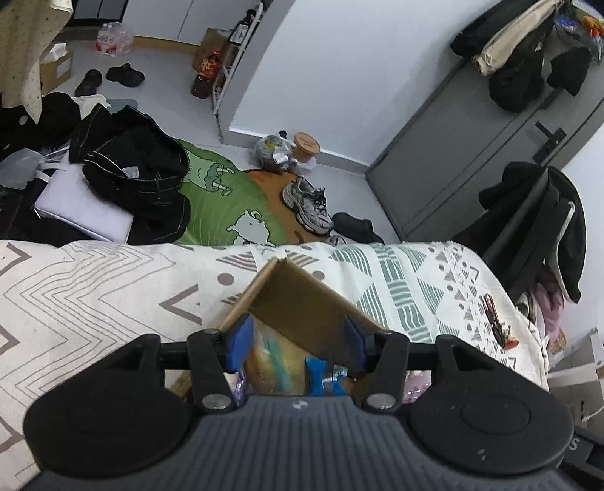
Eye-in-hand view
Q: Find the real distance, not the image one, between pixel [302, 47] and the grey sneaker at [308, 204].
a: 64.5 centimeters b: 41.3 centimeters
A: a
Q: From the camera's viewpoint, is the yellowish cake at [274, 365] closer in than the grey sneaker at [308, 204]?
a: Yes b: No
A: a
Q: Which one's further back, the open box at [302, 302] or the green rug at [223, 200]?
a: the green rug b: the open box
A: a
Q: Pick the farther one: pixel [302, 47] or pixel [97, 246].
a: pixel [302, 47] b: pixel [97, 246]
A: a
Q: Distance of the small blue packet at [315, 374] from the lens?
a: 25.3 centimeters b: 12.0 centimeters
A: a
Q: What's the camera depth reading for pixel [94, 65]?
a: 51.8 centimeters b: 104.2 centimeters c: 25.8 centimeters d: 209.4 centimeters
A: b
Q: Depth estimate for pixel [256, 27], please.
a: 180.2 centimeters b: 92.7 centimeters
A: b
